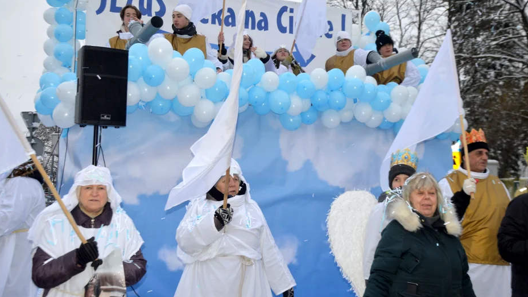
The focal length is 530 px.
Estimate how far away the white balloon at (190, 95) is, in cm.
497.7
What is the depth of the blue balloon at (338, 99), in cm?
568.0
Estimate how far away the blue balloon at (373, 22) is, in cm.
764.8
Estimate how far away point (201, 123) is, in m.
5.293
